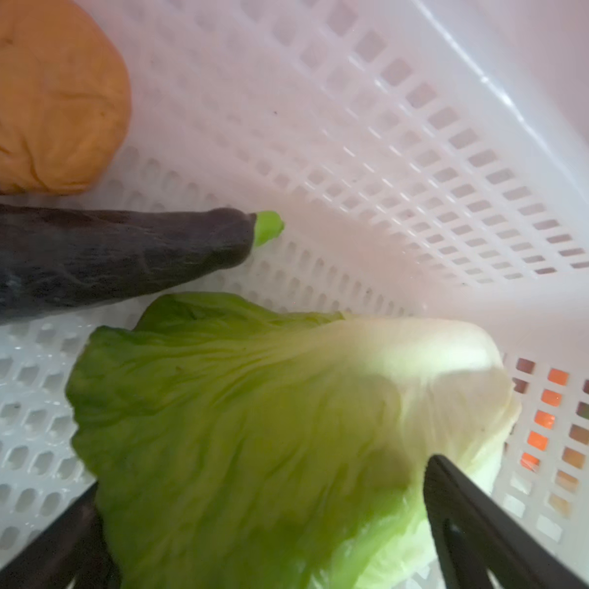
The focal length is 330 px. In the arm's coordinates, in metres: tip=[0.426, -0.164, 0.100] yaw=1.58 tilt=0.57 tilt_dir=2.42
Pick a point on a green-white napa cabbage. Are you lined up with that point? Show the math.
Green-white napa cabbage: at (268, 408)
Where the gripper would land: (280, 479)
Error right in the image ≈ -0.005 m
Error up in the image ≈ 0.021 m
Image right, in the arm's axes = (cos(yaw), sin(yaw)) = (cos(1.58), sin(1.58)) = (-0.009, 1.000)
Image up, in the arm's axes = (-sin(yaw), cos(yaw)) = (-1.000, -0.009)
Move = error right · image right + error up · image up = -0.005 · (-0.009, 1.000) + 0.021 · (-1.000, -0.009) = (-0.021, -0.005) m
Target = tip + move = (0.426, -0.164) + (-0.021, -0.005) = (0.405, -0.169) m
Length of the move = √((-0.021)² + (-0.005)²) = 0.022 m
Lined up (within 0.02 m)? 0.022 ≥ 0.02, so no
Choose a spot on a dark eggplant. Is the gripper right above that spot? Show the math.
Dark eggplant: at (13, 260)
Where the gripper would land: (280, 479)
Error right in the image ≈ -0.069 m
Error up in the image ≈ 0.059 m
Image right, in the arm's axes = (cos(yaw), sin(yaw)) = (cos(1.58), sin(1.58)) = (-0.009, 1.000)
Image up, in the arm's axes = (-sin(yaw), cos(yaw)) = (-1.000, -0.009)
Move = error right · image right + error up · image up = -0.069 · (-0.009, 1.000) + 0.059 · (-1.000, -0.009) = (-0.058, -0.070) m
Target = tip + move = (0.426, -0.164) + (-0.058, -0.070) = (0.368, -0.234) m
Length of the move = √((-0.058)² + (-0.070)²) = 0.091 m
Lined up (within 0.02 m)? 0.091 ≥ 0.02, so no
